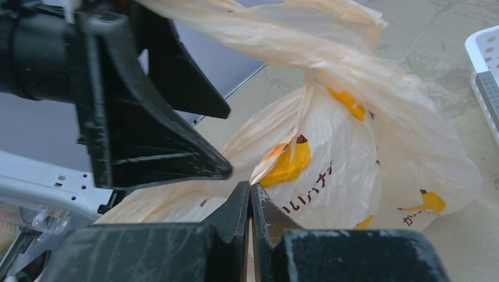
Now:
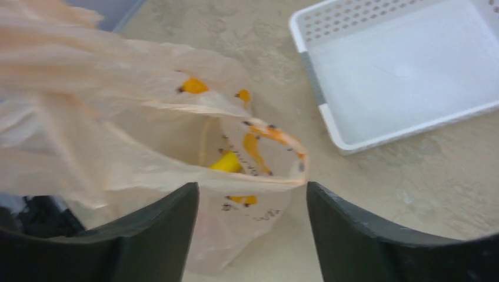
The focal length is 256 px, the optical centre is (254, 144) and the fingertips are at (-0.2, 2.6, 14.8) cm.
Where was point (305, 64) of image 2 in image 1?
[486, 86]
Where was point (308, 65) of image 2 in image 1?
[491, 86]
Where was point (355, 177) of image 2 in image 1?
out of view
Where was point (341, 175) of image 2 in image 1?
out of view
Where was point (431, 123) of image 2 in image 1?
out of view
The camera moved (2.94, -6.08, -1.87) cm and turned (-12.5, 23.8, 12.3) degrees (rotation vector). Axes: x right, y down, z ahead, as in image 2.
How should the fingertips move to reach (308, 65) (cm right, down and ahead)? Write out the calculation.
Match in image 1: (491, 86)
Lens distortion: small
Without the rotation = (491, 86) rotated by (12.5, -23.8, -12.3) degrees = (334, 11)
Shift in y = 11 - 65 = -54 px
Pixels from centre = 11 - 144 = -133 px
Depth = (focal length * move down - pixels from centre * move ahead) / shift = (256 * (-6.08) - (-133) * (-1.87)) / (-54) = (-1556.48 - 248.71) / (-54) = -1805.19 / (-54) = 33.4 cm
Right of the camera = (x - centre x) * depth / focal length = (308 - 254) * 33.4 / 256 = 7.0 cm
Down from the camera = (y - centre y) * depth / focal length = (65 - 144) * 33.4 / 256 = -10.3 cm
From the fingertips = (right, down, depth) - fingertips = (7.0, -10.3, 33.4) - (-0.2, 2.6, 14.8) = (7.2, -12.9, 18.6) cm
Between the fingers? no
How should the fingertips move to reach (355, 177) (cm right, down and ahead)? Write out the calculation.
Match in image 1: out of view, so can't triangulate
Estimated depth: about 36.3 cm
Right of the camera = (x - centre x) * depth / focal length = (355 - 254) * 36.3 / 256 = 14.3 cm
Down from the camera = (y - centre y) * depth / focal length = (177 - 144) * 36.3 / 256 = 4.7 cm
From the fingertips = (right, down, depth) - fingertips = (14.3, 4.7, 36.3) - (-0.2, 2.6, 14.8) = (14.5, 2.1, 21.5) cm
Between the fingers? no
